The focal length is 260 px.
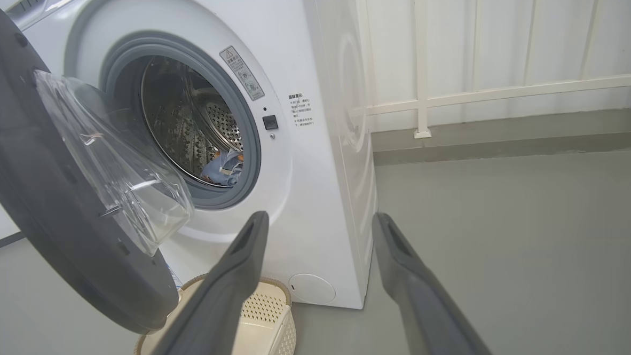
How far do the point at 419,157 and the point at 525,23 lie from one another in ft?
2.07

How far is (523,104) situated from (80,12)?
153.5 cm

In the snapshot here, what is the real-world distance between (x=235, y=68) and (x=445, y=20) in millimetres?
1050

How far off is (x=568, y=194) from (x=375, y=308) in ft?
2.46

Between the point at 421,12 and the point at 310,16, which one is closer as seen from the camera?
the point at 310,16

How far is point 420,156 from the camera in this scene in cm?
120.3

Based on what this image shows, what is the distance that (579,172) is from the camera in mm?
904

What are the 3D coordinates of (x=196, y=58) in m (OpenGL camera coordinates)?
(-0.189, 0.186, -0.418)

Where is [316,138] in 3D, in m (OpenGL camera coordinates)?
(0.000, 0.060, -0.409)

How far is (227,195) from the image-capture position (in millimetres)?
543

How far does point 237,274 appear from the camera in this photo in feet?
0.25

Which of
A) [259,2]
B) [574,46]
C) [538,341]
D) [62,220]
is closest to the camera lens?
[62,220]

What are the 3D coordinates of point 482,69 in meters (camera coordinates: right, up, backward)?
(0.705, 0.457, -1.133)

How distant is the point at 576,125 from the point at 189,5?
1422mm

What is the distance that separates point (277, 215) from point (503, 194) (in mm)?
817

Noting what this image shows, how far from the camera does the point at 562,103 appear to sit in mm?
1142

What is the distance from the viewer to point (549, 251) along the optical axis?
0.64 metres

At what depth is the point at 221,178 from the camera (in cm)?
62.8

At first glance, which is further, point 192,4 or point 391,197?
point 391,197

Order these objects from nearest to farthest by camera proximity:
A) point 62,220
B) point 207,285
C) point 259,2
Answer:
point 207,285 → point 62,220 → point 259,2

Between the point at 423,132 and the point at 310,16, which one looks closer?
the point at 310,16

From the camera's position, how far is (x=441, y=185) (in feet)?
3.35

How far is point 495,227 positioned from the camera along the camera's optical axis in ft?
2.49
